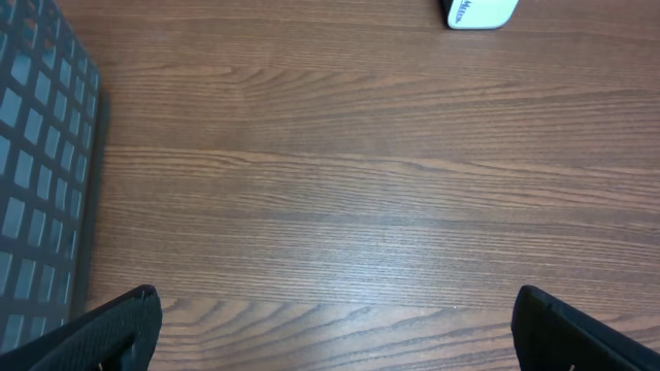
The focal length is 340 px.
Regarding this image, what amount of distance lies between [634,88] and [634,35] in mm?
102

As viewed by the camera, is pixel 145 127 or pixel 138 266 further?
pixel 145 127

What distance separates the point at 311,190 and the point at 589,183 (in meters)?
0.319

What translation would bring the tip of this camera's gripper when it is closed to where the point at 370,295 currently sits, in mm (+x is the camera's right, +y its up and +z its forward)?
(39, -72, 230)

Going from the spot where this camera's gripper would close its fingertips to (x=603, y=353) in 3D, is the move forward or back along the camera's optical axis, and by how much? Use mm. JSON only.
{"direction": "back", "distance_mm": 33}

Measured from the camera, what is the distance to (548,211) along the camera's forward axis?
367mm

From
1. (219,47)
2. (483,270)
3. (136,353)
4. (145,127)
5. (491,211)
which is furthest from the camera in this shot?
(219,47)

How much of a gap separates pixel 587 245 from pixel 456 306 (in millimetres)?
163

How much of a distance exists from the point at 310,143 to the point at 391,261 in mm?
159

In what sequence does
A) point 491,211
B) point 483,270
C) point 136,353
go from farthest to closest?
1. point 491,211
2. point 483,270
3. point 136,353

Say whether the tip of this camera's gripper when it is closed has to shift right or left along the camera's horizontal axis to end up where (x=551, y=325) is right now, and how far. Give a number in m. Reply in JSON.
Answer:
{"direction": "right", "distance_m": 0.049}

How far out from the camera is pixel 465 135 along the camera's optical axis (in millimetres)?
402

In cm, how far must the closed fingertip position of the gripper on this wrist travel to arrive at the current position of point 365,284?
24.5

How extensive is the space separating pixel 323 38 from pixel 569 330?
17.91 inches

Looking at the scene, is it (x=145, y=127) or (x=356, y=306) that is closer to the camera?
(x=356, y=306)

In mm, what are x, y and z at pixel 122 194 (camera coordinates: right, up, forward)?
(-224, -9, 357)

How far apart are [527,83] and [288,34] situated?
327 mm

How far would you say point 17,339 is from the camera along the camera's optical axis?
0.696 feet

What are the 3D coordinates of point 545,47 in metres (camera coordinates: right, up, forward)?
(0.301, 0.194, 0.466)

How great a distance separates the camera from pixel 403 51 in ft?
1.486

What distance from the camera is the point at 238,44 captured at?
0.447m

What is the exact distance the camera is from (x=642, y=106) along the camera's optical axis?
0.430 metres

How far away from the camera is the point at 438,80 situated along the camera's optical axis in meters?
0.434

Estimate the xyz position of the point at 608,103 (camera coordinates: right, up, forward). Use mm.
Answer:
(361, 107, 430)

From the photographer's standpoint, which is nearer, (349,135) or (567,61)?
(349,135)

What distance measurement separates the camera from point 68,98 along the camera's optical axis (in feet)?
0.968

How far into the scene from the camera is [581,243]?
0.353 meters
